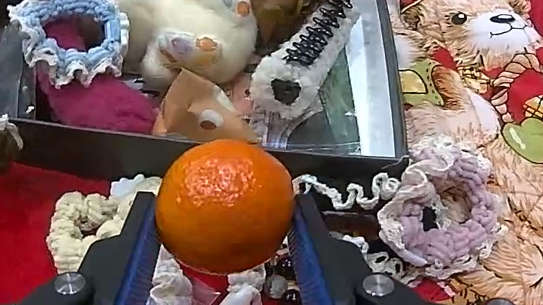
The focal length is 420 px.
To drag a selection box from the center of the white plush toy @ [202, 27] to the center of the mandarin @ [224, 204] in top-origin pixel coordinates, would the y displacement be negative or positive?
positive
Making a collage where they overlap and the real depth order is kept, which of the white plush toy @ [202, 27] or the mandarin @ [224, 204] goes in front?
the mandarin
